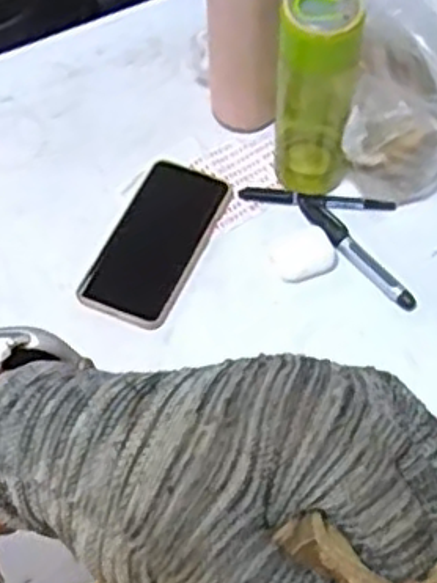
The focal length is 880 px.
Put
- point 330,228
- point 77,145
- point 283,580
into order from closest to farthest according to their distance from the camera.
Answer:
point 283,580 → point 330,228 → point 77,145

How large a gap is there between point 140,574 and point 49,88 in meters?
0.770

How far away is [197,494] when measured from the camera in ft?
0.706

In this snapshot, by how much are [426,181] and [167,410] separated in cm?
62.9

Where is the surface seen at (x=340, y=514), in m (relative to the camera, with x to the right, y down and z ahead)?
(0.031, 0.057, 0.217)

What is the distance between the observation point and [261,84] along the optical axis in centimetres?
83.5

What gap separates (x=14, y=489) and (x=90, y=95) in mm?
723

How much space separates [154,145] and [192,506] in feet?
2.256

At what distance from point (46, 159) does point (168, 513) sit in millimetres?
697

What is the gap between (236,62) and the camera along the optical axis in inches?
32.38

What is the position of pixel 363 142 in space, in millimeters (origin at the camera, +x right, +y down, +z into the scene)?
(117, -119, 717)

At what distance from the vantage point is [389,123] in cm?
70.6

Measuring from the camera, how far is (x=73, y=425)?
0.786 ft

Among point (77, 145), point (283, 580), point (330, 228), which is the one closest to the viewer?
point (283, 580)

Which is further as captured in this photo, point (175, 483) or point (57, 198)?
point (57, 198)

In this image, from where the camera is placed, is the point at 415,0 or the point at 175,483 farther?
the point at 415,0

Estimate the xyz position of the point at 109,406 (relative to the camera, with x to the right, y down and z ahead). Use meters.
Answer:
(-0.030, 0.031, 0.241)

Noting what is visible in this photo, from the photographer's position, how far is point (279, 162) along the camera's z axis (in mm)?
851

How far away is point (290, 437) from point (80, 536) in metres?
0.061

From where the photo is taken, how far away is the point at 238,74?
2.723 ft

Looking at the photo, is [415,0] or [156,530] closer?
[156,530]

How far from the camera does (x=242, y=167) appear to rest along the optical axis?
33.56 inches

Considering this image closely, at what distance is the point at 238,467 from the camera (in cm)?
21.9
